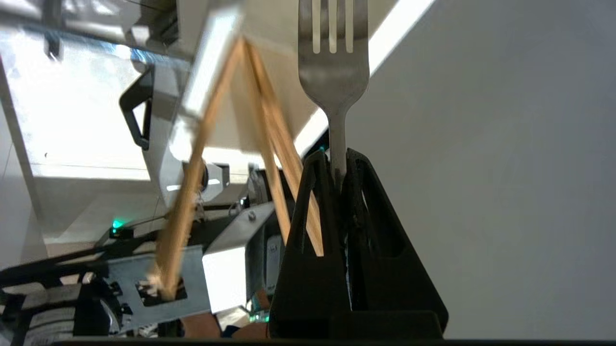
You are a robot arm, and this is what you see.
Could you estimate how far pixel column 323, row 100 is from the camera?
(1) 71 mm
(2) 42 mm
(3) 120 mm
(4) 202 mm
(3) 120 mm
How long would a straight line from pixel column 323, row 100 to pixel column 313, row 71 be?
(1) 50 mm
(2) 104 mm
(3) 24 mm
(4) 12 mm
(4) 12 mm
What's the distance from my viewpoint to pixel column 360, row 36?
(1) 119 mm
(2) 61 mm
(1) 119 mm
